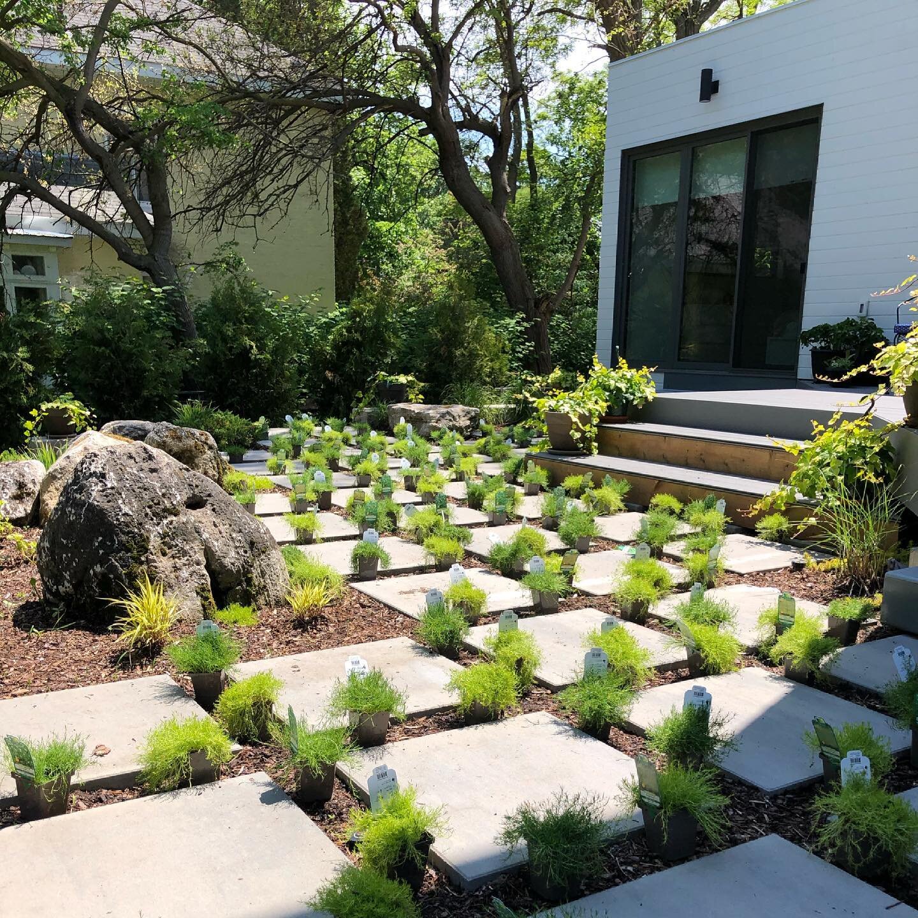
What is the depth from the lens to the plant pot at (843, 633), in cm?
328.1
